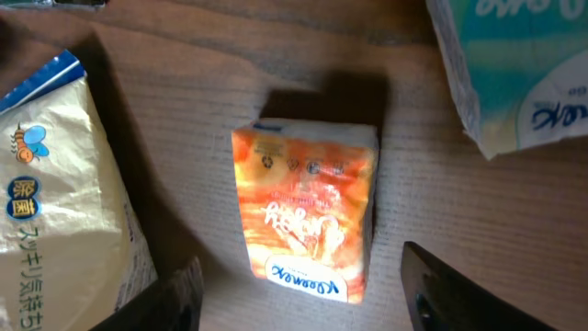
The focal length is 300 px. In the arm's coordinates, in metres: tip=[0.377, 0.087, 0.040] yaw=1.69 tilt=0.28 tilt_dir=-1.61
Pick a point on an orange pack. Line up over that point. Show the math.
Orange pack: pixel (308, 211)
Where the gripper would land: (307, 234)
Gap right in the image ≈ 0.000 m
Gap up in the image ≈ 0.011 m
Image right, in the arm's axes = (cos(yaw), sin(yaw)) = (cos(1.69), sin(1.69)) = (-0.119, 0.993)
Image up, in the arm's axes = (-sin(yaw), cos(yaw)) = (-0.993, -0.119)
Move = gap right * image right + gap up * image up = 0.000 * (-0.119, 0.993) + 0.011 * (-0.993, -0.119) = (-0.011, -0.001) m
New position = tip + move = (0.377, 0.087) + (-0.011, -0.001) = (0.366, 0.086) m
Length of the move = sqrt((-0.011)^2 + (-0.001)^2) = 0.011 m
Lined up already (within 0.02 m)? 0.011 < 0.02, so yes
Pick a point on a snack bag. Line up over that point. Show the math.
Snack bag: pixel (55, 202)
Where the gripper would land: (307, 234)
Gap right in the image ≈ -0.118 m
Gap up in the image ≈ 0.000 m
Image right, in the arm's axes = (cos(yaw), sin(yaw)) = (cos(1.69), sin(1.69)) = (-0.119, 0.993)
Image up, in the arm's axes = (-sin(yaw), cos(yaw)) = (-0.993, -0.119)
Move = gap right * image right + gap up * image up = -0.118 * (-0.119, 0.993) + 0.000 * (-0.993, -0.119) = (0.014, -0.117) m
New position = tip + move = (0.377, 0.087) + (0.014, -0.117) = (0.391, -0.030) m
Length of the move = sqrt(0.014^2 + (-0.117)^2) = 0.118 m
Lined up already (within 0.02 m)? 0.118 >= 0.02, so no
